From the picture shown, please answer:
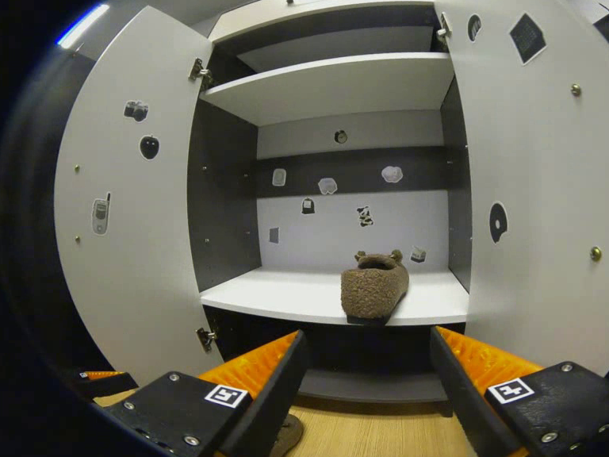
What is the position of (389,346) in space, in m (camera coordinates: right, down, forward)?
(0.184, 0.324, 0.517)

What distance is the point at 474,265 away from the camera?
0.854 feet

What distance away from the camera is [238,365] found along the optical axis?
109 millimetres

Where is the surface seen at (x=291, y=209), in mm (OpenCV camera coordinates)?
(-35, -55, 664)

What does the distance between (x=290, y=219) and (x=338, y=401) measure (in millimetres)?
505

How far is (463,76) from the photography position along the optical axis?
0.712 ft

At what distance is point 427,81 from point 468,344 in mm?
483

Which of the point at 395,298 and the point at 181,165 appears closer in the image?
the point at 395,298

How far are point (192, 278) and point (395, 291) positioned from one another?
14.49 inches

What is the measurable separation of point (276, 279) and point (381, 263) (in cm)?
28.7

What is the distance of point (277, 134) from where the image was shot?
2.145 feet

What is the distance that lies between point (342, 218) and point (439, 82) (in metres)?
0.42

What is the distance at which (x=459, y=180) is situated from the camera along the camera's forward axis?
38.4 cm

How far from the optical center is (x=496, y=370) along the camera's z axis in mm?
71

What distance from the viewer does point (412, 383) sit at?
0.36 metres

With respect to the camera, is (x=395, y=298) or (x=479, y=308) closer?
(x=479, y=308)

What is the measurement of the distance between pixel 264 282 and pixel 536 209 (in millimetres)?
536

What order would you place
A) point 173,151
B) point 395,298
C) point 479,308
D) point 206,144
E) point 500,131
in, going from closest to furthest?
point 500,131
point 479,308
point 395,298
point 173,151
point 206,144

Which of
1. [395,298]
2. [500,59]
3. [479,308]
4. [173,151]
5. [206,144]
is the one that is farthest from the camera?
[206,144]

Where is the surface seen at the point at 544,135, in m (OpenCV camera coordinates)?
(0.144, -0.066, 0.092)

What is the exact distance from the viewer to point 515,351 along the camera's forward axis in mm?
128

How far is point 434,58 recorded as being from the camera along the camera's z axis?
27.0cm
